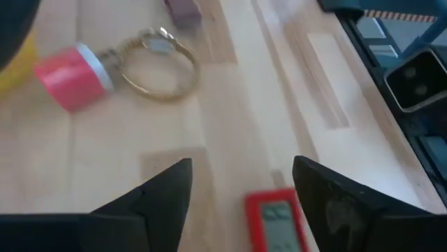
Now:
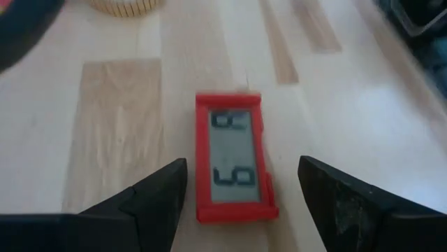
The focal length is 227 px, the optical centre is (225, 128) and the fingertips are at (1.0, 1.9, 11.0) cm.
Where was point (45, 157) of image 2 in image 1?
out of view
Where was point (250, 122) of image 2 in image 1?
[291, 212]
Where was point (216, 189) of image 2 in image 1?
out of view
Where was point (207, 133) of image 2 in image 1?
[261, 227]
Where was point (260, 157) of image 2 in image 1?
[303, 243]
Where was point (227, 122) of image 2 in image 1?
[274, 215]
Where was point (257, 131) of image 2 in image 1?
[298, 221]
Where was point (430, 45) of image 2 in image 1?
[413, 121]
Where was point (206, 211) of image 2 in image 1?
out of view
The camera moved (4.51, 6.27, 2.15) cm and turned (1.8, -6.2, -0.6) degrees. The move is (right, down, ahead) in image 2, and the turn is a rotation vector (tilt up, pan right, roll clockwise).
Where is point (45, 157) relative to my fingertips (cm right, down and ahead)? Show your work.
In image 1: out of view, so can't triangulate
Estimated depth ≈ 11.1 cm
Right of the camera = (x - centre x) · depth / focal length = (45 - 225) · 11.1 / 227 = -8.8 cm
Down from the camera = (y - centre y) · depth / focal length = (157 - 128) · 11.1 / 227 = 1.4 cm
From the fingertips = (right, down, depth) - fingertips = (-8.8, 1.4, 11.1) - (1.0, 1.9, 11.0) = (-9.8, -0.5, 0.1) cm
If I closed now, would that point be between the fingertips? no
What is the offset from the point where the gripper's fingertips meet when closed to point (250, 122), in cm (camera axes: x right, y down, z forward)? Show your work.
In image 1: (291, 212)
Lens distortion: small
Corrected for the turn = (291, 212) rotated by (-1.8, 6.2, 0.6) degrees = (319, 225)
Shift in y = 225 - 122 = 103 px
Pixels from centre = 225 - 128 = 97 px
Depth = (focal length · move down - pixels from centre · move ahead) / shift = (227 · 6.27 - 97 · 2.15) / 103 = (1423.29 - 208.55) / 103 = 1214.74 / 103 = 11.8 cm
Right of the camera = (x - centre x) · depth / focal length = (250 - 225) · 11.8 / 227 = 1.3 cm
Down from the camera = (y - centre y) · depth / focal length = (122 - 128) · 11.8 / 227 = -0.3 cm
From the fingertips = (right, down, depth) - fingertips = (1.3, -0.3, 11.8) - (1.0, 1.9, 11.0) = (0.3, -2.2, 0.8) cm
If I closed now, would that point be between the fingertips? no
